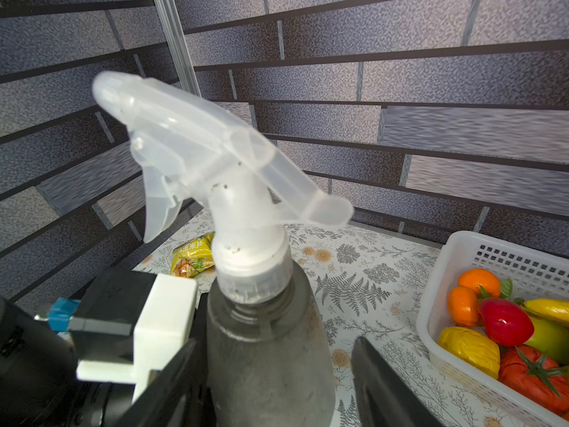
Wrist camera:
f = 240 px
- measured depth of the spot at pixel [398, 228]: 667 millimeters.
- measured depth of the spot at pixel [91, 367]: 101 millimeters.
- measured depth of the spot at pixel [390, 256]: 588 millimeters.
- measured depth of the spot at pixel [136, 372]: 103 millimeters.
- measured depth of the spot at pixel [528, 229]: 521 millimeters.
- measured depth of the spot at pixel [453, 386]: 383 millimeters.
